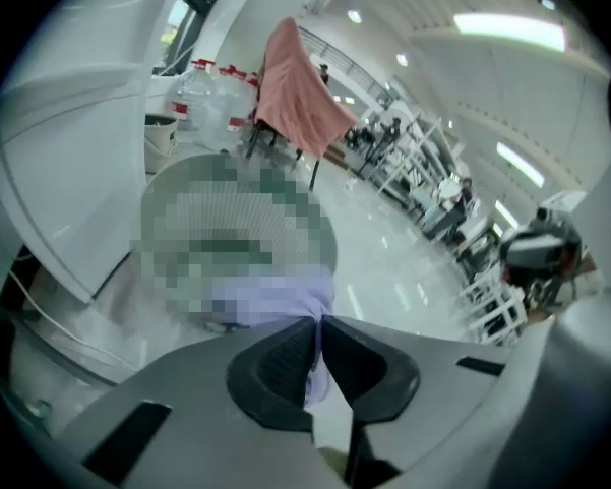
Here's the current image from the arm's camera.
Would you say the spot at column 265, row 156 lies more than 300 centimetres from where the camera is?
No.
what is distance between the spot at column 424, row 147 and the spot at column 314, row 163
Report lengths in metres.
Around 2.994 metres.
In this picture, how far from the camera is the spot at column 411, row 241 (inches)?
Around 74.1 inches.
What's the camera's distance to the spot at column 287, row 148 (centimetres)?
Around 156.3 centimetres.
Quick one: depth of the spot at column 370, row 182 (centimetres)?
Around 312.4 centimetres.
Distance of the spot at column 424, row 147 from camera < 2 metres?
No.
